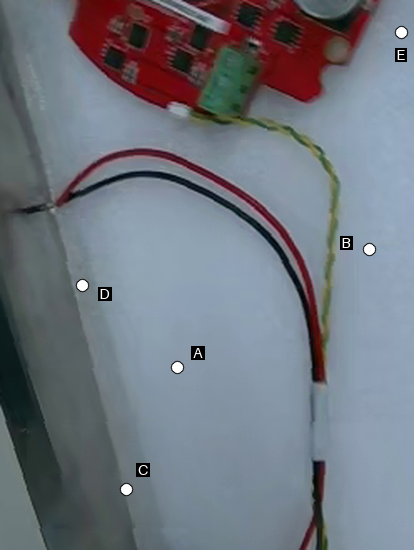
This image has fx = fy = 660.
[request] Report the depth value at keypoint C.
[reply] I'd say 20.5cm.
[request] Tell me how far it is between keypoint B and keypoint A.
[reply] It's about 6.5cm.
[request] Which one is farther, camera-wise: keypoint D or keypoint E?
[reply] Keypoint D sits farther back.
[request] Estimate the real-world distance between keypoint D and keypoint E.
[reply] Just about 11.1cm.
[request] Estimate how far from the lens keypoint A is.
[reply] Around 19.5cm.
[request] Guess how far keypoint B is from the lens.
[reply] It's roughly 17.9cm from the lens.
